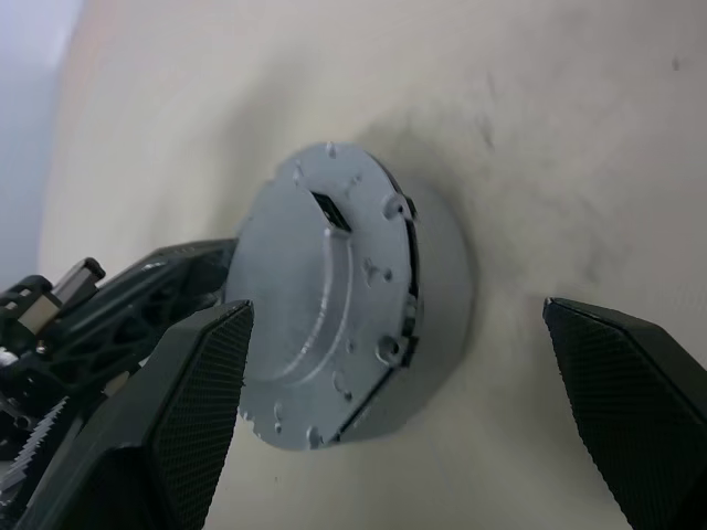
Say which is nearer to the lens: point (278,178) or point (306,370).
It looks like point (306,370) is nearer.
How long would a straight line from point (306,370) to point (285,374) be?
I'd say 0.6 cm.
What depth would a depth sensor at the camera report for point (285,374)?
It's roughly 11.4 cm from the lens.
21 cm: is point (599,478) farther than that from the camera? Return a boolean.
false
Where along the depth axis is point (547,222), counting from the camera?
11.0 cm, roughly.
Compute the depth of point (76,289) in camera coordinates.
Somewhere near 16.0 cm.
